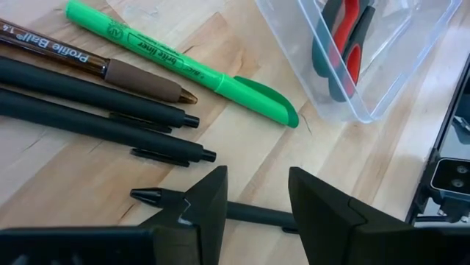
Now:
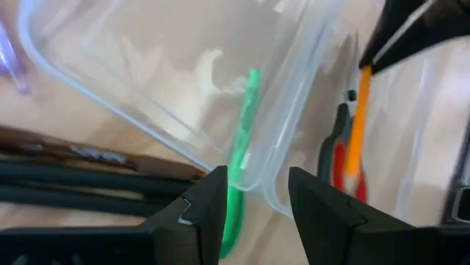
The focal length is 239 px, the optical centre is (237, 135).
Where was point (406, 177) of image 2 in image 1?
[394, 142]
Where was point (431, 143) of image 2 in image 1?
[419, 114]
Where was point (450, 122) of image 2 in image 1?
[437, 96]
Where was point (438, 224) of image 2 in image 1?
[413, 192]
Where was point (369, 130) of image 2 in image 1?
[368, 88]
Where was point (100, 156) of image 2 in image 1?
[53, 49]
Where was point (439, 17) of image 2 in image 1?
out of view
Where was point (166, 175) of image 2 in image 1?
[143, 92]
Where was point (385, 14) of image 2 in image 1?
out of view
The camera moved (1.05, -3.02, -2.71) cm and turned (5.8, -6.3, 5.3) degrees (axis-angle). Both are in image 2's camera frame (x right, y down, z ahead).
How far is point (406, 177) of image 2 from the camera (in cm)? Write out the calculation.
Same point in image 1: (394, 142)
Lens distortion: small
Without the rotation = (394, 142) rotated by (-5.8, 6.3, -5.3) degrees = (437, 151)
Parallax in x = 437 - 406 = 31 px
Pixels from centre = 437 - 237 = 200 px
Depth = (focal length · move right - pixels from centre · move ahead) / parallax = (239 · 1.05 - 200 · (-2.71)) / 31 = (250.95 - (-542)) / 31 = 792.95 / 31 = 25.6 cm
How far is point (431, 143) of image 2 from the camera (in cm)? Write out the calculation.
Same point in image 1: (419, 114)
Lens distortion: small
Without the rotation = (419, 114) rotated by (-5.8, 6.3, -5.3) degrees = (461, 118)
Parallax in x = 461 - 431 = 30 px
Pixels from centre = 461 - 237 = 224 px
Depth = (focal length · move right - pixels from centre · move ahead) / parallax = (239 · 1.05 - 224 · (-2.71)) / 30 = (250.95 - (-607.04)) / 30 = 857.99 / 30 = 28.6 cm
